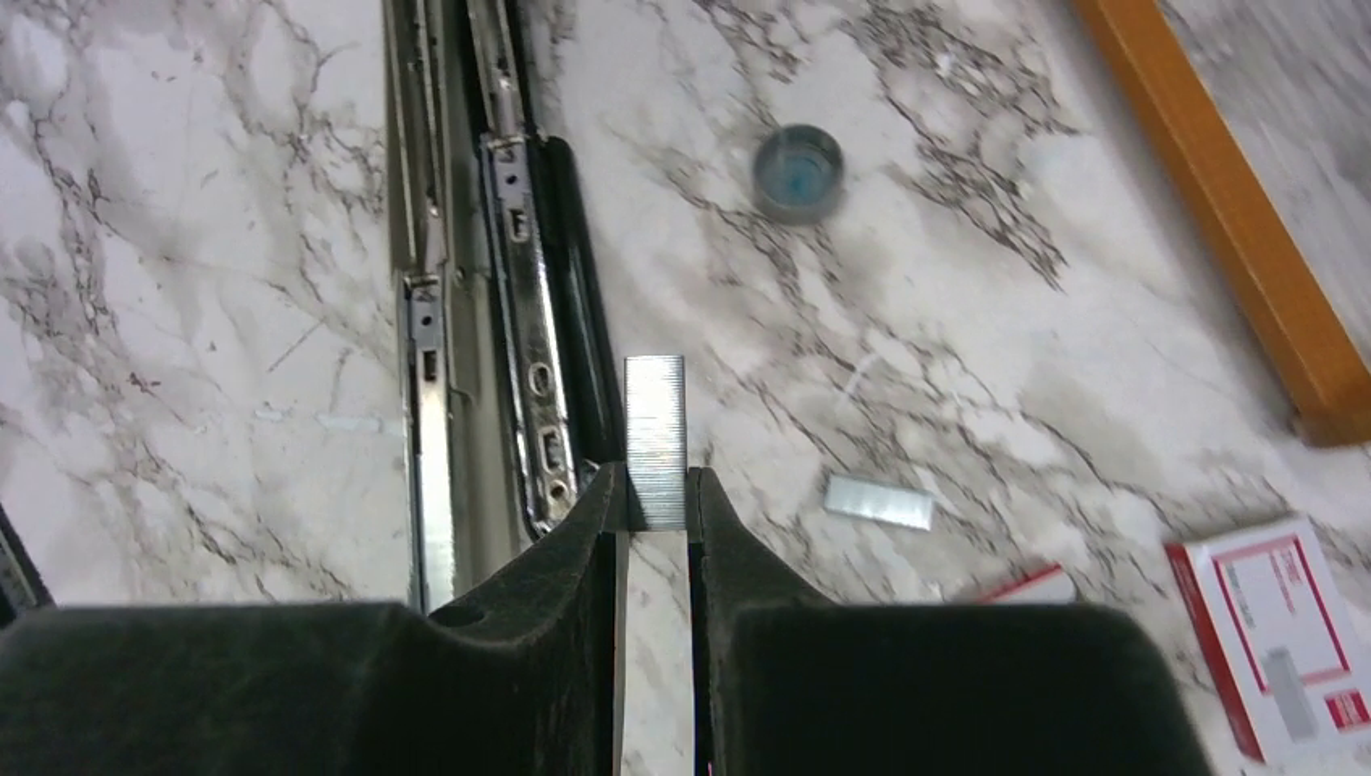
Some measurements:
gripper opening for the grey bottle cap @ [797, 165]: 3.1cm
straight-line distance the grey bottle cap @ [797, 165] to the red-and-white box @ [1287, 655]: 22.2cm
